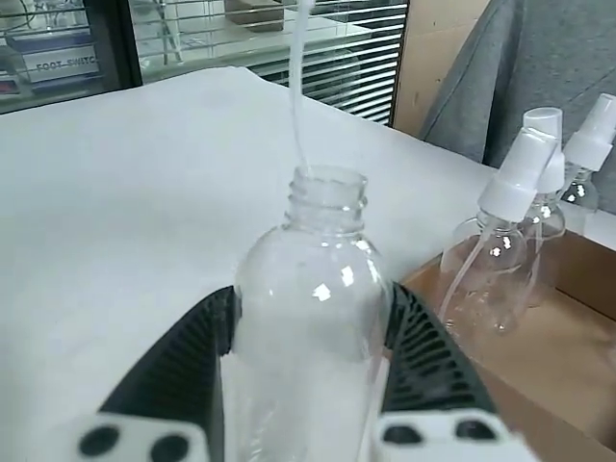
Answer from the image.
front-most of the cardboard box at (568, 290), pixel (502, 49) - the cardboard box at (568, 290)
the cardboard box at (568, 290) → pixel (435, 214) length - 14.0 cm
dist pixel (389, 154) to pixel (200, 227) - 26.2 cm
